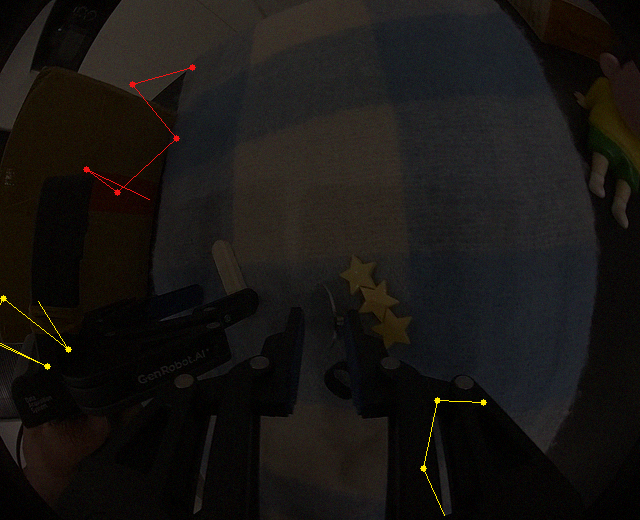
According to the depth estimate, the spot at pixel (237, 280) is one hundred seventy-four millimetres from the camera.
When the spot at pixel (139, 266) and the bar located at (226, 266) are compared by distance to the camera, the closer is the bar located at (226, 266).
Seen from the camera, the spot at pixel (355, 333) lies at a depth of one hundred one millimetres.
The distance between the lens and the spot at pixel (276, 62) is one hundred seventy-eight millimetres.
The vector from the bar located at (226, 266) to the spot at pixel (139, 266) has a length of one hundred fifty-nine millimetres.
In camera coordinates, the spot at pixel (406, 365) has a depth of seventy-five millimetres.
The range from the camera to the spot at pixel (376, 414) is sixty-six millimetres.
